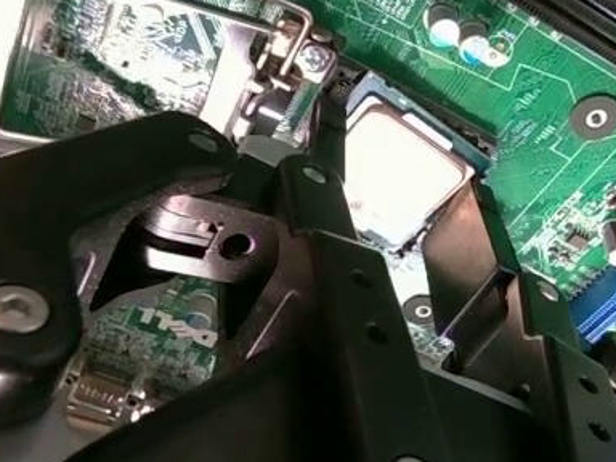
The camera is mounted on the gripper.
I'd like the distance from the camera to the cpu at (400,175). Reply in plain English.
From the lens, the cpu at (400,175) is about 15.0 cm away.
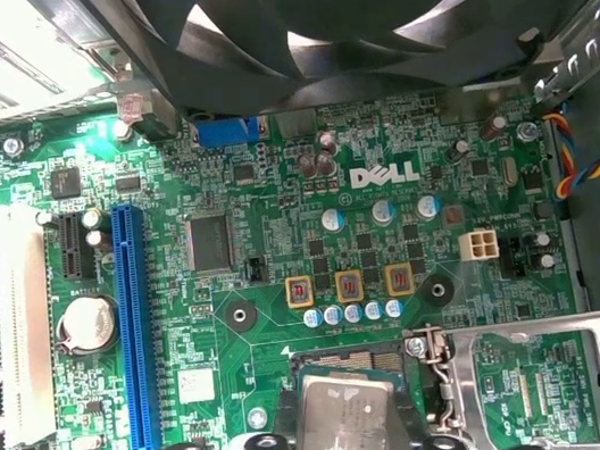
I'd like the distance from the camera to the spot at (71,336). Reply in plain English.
From the lens, the spot at (71,336) is about 16.8 cm away.
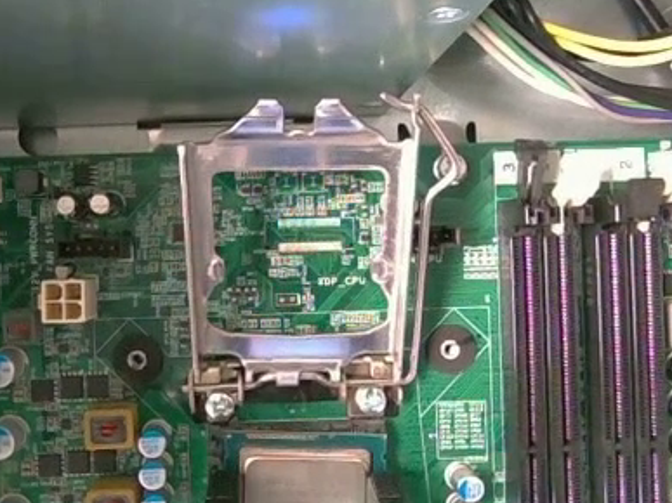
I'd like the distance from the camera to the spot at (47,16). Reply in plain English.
From the lens, the spot at (47,16) is about 8.9 cm away.
